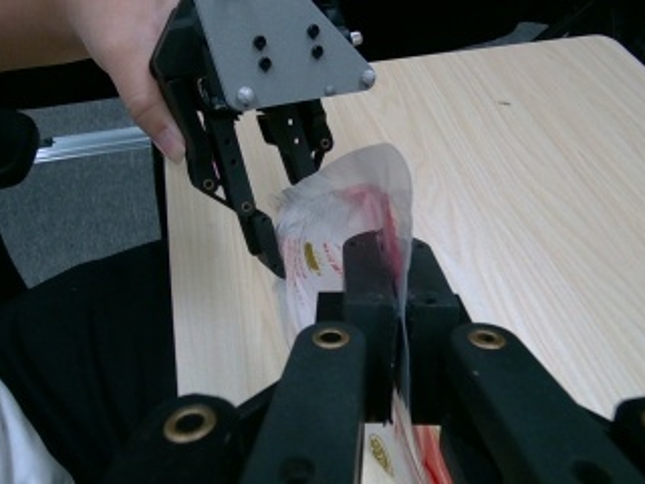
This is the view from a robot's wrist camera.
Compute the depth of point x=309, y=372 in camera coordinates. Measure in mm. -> Roughly 64 mm.
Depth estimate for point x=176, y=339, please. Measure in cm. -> Roughly 33.3 cm.
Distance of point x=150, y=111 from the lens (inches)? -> Roughly 7.9 in.
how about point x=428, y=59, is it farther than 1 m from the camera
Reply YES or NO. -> NO.
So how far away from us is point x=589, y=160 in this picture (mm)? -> Roughly 439 mm.
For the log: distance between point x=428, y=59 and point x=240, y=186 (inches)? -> Roughly 16.3 in.
